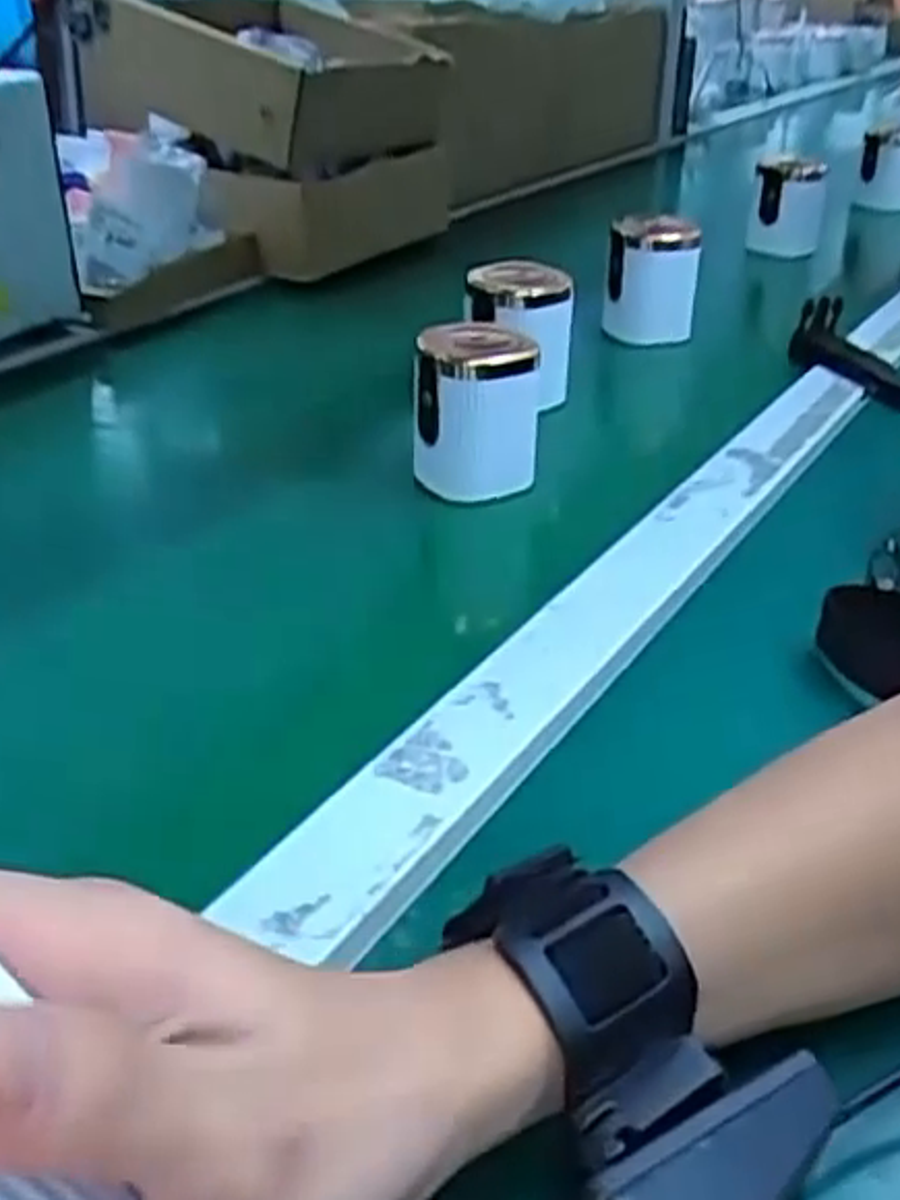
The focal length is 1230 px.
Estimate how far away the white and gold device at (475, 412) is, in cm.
59.0
